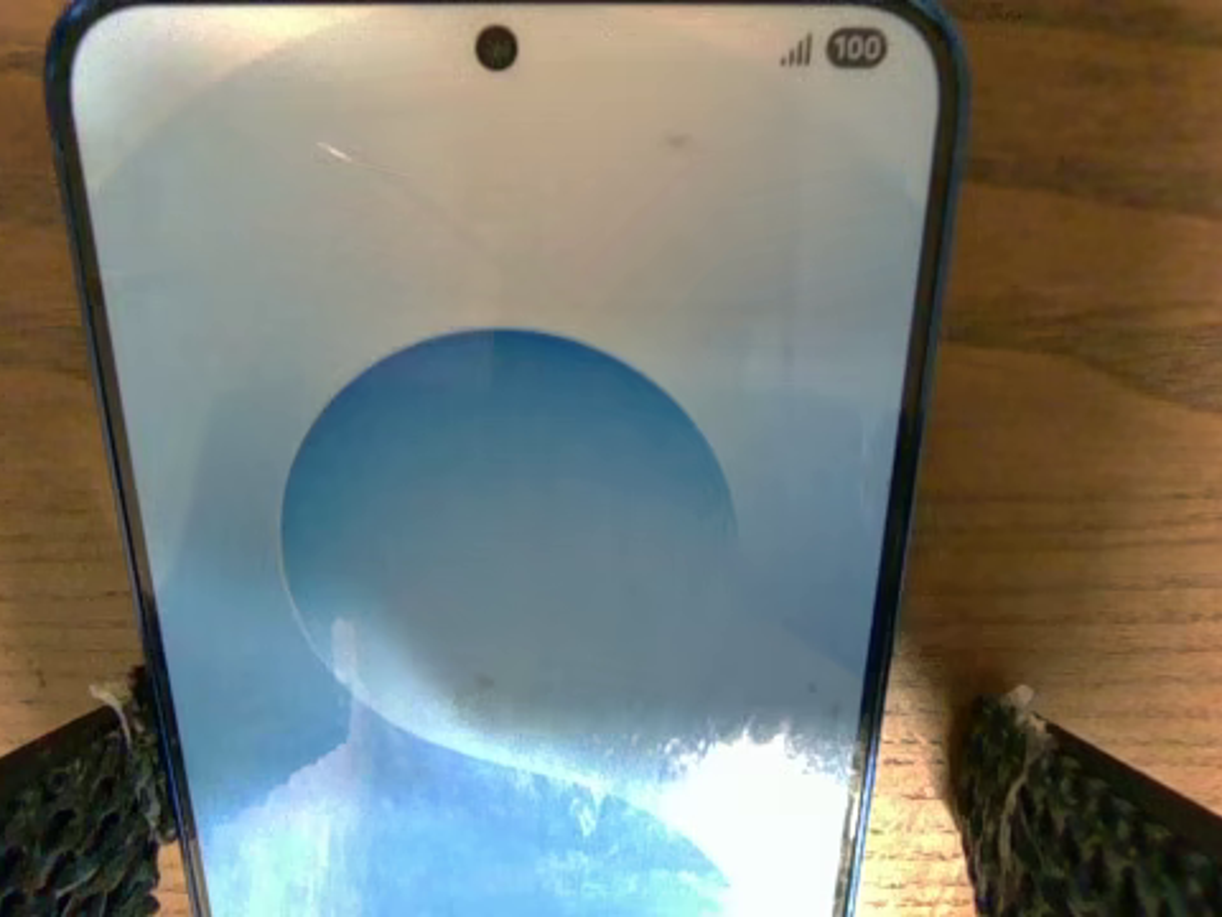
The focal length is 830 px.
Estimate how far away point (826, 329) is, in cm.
7.8
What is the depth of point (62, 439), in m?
0.09
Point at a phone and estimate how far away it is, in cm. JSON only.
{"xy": [510, 245], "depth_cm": 7.5}
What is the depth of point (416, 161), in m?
0.07
